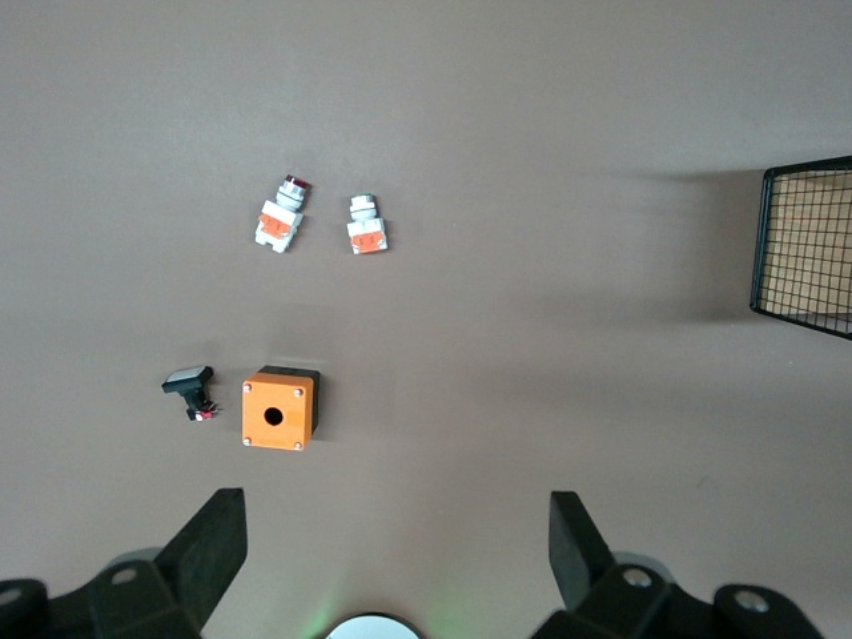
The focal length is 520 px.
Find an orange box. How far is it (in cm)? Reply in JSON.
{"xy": [280, 396], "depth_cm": 57.4}
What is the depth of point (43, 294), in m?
0.624
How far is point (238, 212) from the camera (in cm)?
59.4
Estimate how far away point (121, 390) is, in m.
0.646
